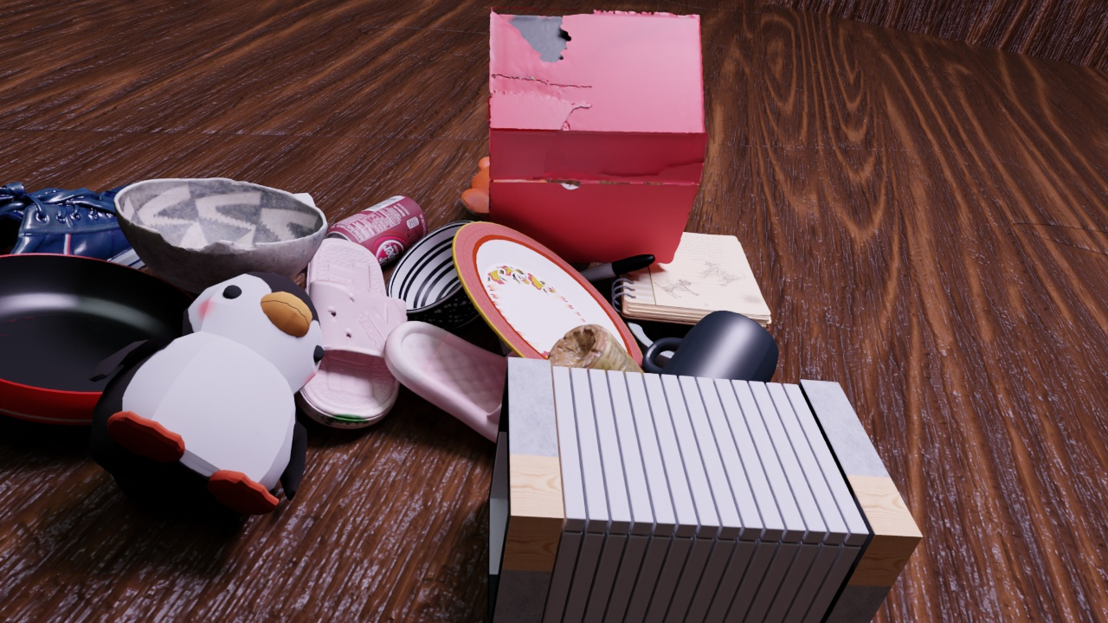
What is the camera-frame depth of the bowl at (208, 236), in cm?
72.7
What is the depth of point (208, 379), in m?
0.525
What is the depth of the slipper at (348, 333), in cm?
72.4
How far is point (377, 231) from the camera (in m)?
0.852
